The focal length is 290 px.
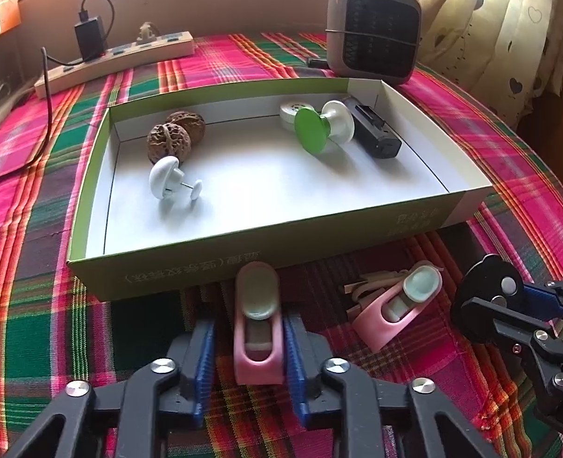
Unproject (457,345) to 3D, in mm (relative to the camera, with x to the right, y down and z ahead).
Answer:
(95, 59, 122)

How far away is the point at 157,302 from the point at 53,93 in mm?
396

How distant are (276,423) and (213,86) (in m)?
0.22

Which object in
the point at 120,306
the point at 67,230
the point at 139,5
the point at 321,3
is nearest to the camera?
the point at 120,306

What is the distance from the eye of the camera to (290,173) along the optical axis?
0.18m

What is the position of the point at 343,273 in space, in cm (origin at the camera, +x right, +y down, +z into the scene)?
(3.2, 2.3, 14.4)

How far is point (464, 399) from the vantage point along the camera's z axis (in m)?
0.10

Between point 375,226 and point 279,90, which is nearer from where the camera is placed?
point 375,226

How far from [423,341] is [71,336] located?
0.17 metres

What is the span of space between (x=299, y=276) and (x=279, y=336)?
4.6 cm

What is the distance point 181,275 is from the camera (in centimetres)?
11.7

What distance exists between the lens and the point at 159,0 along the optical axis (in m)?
0.39

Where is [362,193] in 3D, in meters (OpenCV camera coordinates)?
(0.053, -0.023, 0.180)

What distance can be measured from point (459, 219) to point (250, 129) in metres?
0.17

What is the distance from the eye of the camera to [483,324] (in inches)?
4.32

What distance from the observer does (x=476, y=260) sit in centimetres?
15.8

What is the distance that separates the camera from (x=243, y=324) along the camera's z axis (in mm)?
102

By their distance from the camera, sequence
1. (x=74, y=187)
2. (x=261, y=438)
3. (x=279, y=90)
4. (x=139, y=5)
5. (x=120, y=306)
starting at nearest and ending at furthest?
(x=261, y=438)
(x=120, y=306)
(x=74, y=187)
(x=279, y=90)
(x=139, y=5)

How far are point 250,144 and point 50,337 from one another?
179 millimetres

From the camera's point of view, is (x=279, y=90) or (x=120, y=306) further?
(x=279, y=90)

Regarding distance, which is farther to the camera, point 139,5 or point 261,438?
point 139,5

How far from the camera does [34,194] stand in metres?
0.16

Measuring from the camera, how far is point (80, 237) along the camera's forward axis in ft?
0.34
